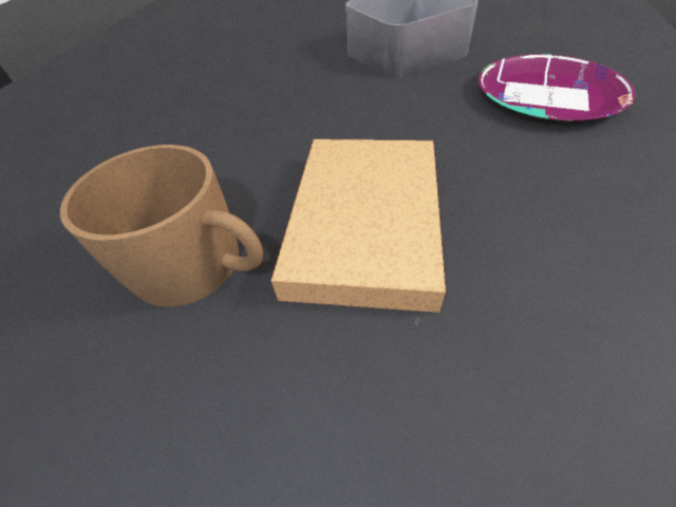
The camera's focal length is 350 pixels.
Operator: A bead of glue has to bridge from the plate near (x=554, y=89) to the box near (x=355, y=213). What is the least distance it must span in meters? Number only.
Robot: 0.11
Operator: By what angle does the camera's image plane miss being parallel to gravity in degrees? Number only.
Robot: 50
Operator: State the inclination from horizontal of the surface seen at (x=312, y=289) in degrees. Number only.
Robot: 90
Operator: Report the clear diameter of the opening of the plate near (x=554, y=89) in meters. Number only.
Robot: 0.15
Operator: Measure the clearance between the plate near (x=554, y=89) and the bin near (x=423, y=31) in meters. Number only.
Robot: 0.06
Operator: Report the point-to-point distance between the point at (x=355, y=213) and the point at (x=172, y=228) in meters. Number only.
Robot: 0.12
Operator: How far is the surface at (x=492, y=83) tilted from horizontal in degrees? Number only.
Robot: 24
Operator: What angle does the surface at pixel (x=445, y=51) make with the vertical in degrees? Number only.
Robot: 0
